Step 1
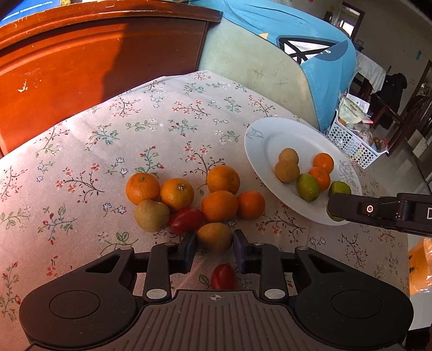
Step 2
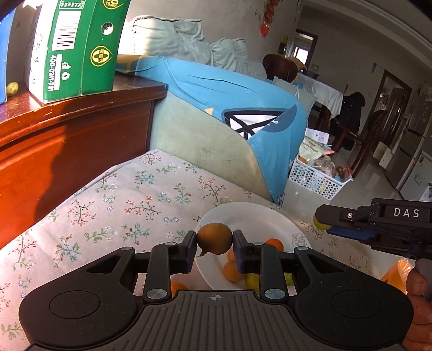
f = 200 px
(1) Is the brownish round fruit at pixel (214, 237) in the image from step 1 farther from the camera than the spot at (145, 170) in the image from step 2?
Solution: no
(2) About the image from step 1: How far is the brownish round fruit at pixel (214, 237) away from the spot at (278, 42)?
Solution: 0.371 m
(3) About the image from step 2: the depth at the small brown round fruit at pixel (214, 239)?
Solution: 0.143 m
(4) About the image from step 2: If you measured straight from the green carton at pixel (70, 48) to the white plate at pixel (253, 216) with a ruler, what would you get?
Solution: 0.389 m
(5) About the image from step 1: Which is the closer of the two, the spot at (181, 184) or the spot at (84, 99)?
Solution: the spot at (181, 184)
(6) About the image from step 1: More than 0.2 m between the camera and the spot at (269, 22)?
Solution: yes
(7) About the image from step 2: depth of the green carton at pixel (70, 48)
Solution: 0.154 m
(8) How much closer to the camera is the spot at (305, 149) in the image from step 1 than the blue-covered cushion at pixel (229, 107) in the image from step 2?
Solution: 0.059 m
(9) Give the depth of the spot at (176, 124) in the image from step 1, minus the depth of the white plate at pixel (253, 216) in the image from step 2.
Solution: -0.085 m
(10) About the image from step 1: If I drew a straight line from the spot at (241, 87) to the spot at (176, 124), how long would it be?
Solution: 0.199 m
